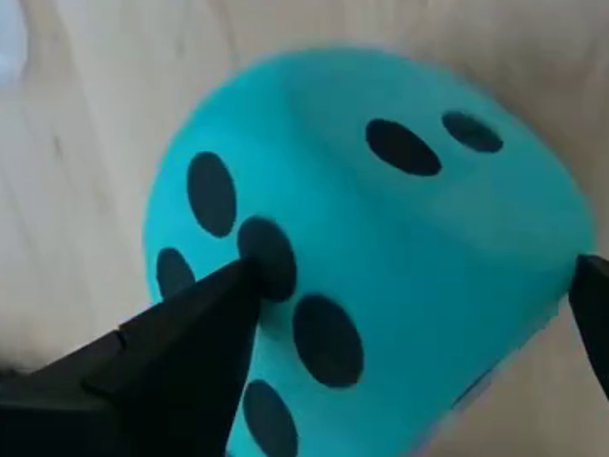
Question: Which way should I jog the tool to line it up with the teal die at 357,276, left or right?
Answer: Left

